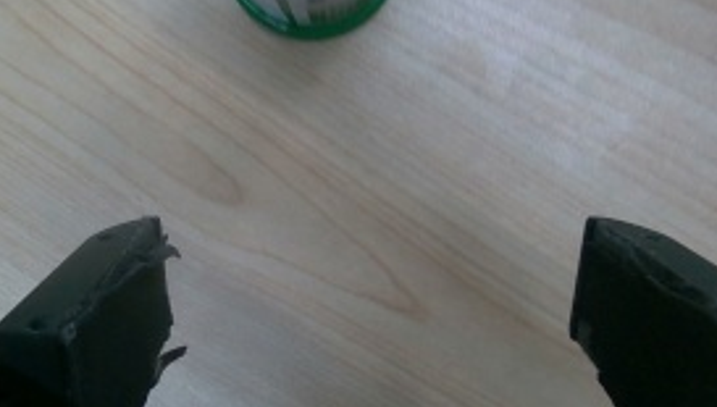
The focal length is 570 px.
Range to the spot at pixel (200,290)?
Around 13.5 centimeters.

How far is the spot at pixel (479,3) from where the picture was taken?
Around 12.9 centimeters.

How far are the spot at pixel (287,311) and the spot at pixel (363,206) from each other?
Around 3.1 centimeters.

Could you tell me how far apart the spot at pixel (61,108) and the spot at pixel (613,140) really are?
Around 12.7 centimeters.

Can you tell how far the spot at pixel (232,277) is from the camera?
Around 13.4 centimeters.

